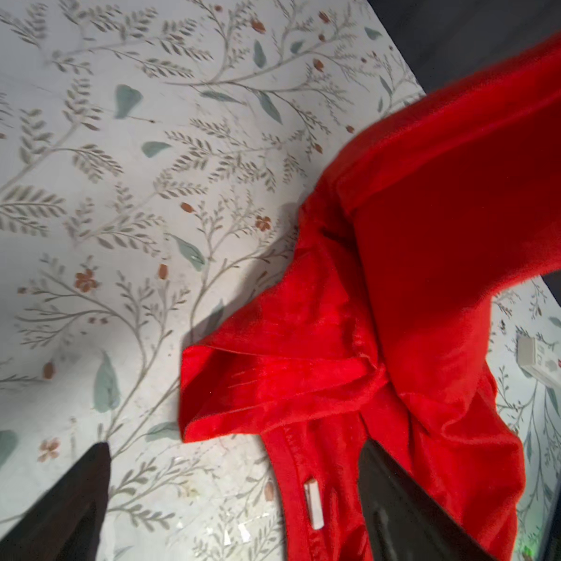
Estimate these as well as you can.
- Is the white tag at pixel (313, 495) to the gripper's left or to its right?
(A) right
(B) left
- A
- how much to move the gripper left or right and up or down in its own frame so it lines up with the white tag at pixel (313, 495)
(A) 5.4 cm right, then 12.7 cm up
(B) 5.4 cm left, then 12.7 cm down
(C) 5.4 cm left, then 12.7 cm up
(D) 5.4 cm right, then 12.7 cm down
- D
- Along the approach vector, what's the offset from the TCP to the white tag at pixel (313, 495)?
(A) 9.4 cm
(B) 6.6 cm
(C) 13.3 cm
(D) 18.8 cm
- B
